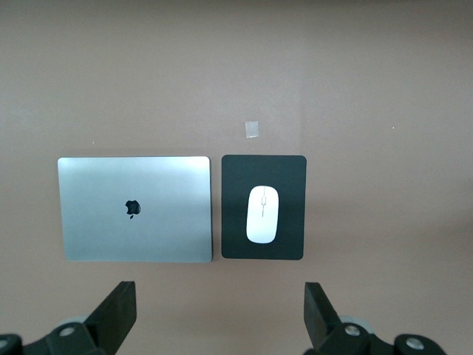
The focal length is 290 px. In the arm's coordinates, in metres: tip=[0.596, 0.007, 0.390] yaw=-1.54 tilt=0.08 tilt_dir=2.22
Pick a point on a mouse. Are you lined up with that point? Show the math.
Mouse: pixel (263, 200)
Spot straight below the gripper: (246, 185)
Error right in the picture ≈ 0.032 m
Error up in the picture ≈ -0.029 m
Picture right, in the arm's axes = (cos(yaw), sin(yaw)) = (cos(-1.54), sin(-1.54)) = (0.031, -1.000)
Picture up, in the arm's axes = (-sin(yaw), cos(yaw)) = (1.000, 0.031)
Move = error right × picture right + error up × picture up = 0.032 × (0.031, -1.000) + (-0.029) × (1.000, 0.031) = (-0.028, -0.033) m
Goal = tip + move = (0.596, 0.007) + (-0.028, -0.033) = (0.568, -0.026) m
Distance to move = √((-0.028)² + (-0.033)²) = 0.043 m
Lined up (within 0.02 m)? 0.043 ≥ 0.02, so no
